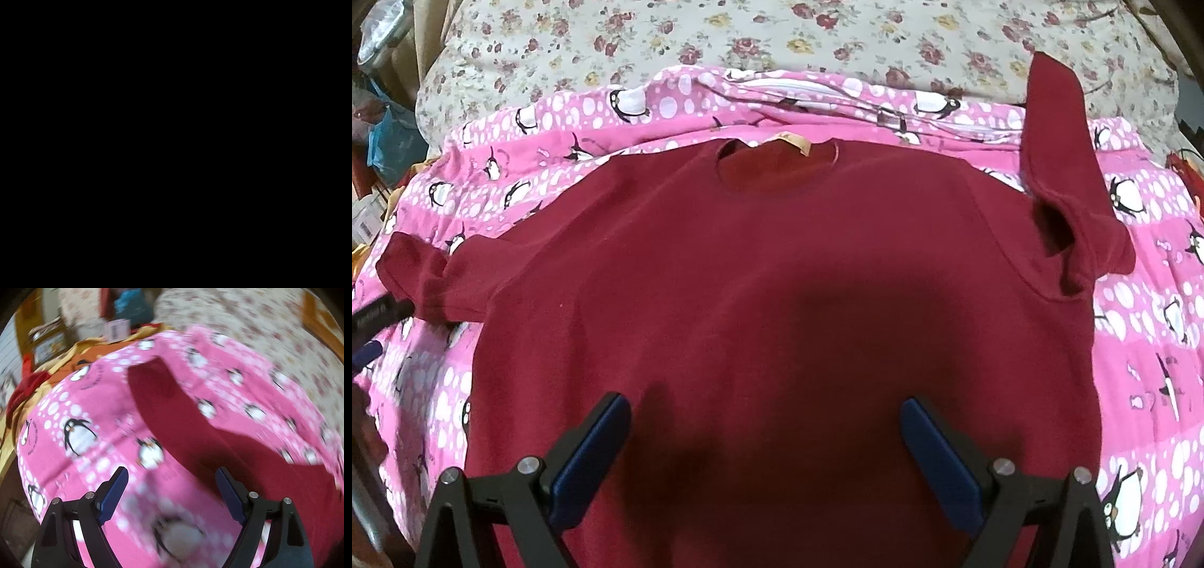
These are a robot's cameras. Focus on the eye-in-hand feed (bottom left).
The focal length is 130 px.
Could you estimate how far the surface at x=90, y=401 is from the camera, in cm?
Around 16 cm.
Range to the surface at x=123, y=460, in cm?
I'd estimate 15 cm.
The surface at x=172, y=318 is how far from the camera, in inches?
It's about 16 in away.
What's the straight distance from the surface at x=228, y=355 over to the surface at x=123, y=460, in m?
The distance is about 0.34 m.
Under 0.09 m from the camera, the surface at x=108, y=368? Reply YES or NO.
NO
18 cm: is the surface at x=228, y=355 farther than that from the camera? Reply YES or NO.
YES
